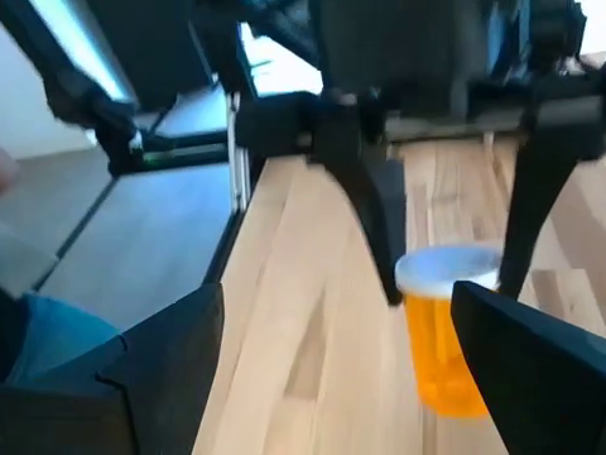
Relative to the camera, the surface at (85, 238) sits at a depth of 76.1 in.
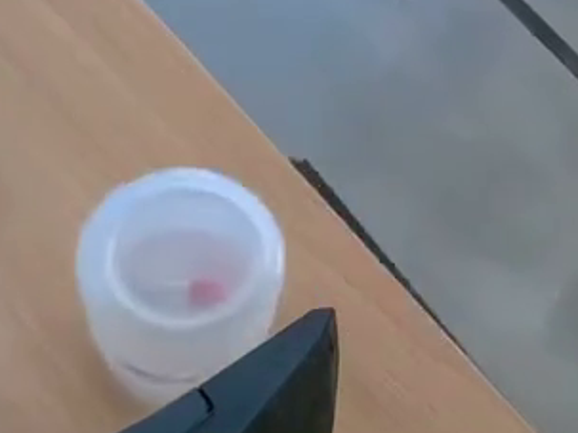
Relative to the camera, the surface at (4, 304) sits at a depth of 5.8 in.
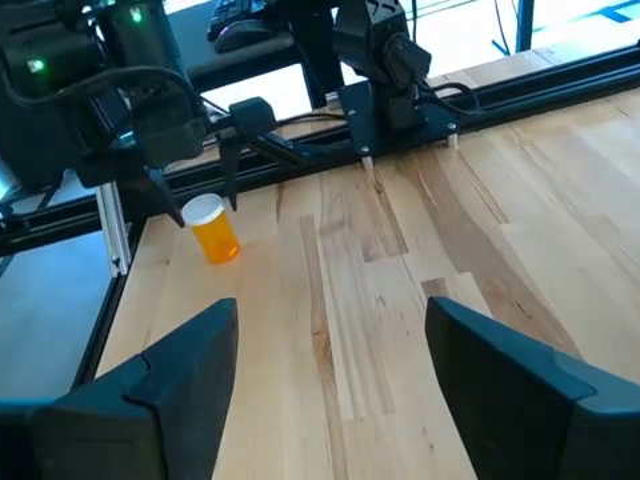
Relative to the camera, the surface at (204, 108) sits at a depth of 13.3 in.
